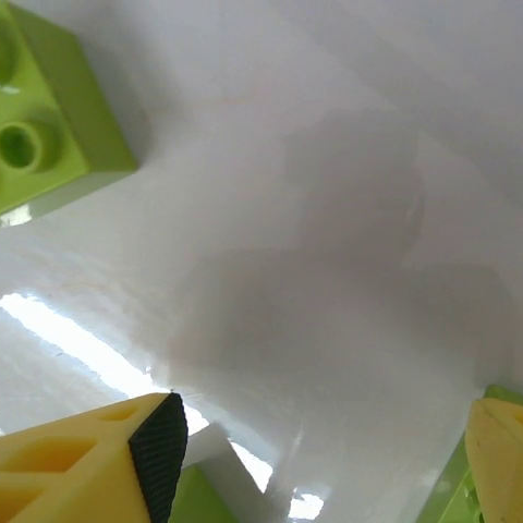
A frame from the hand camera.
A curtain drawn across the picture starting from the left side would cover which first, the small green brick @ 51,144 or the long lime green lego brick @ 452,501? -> the small green brick
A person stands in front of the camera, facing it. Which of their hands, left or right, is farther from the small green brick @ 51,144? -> left
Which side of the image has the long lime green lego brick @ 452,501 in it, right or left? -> right
